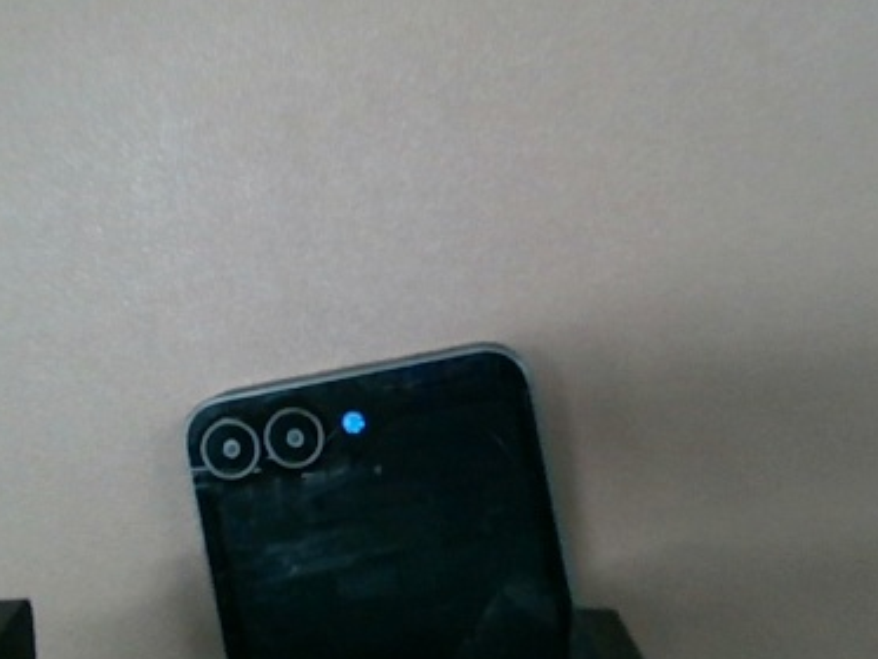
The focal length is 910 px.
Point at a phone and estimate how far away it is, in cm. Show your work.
Location: (373, 500)
Edges: (218, 602), (558, 539)
Size in pixels = √((558 − 218)² + (602 − 539)²) = 346 px
Physical size ≈ 7.2 cm
Depth = focal length × physical size ÷ size in pixels = 910 × 7.2 ÷ 346 = 18.9 cm
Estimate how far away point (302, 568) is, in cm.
19.0
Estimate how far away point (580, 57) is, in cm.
19.3
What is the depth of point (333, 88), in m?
0.198
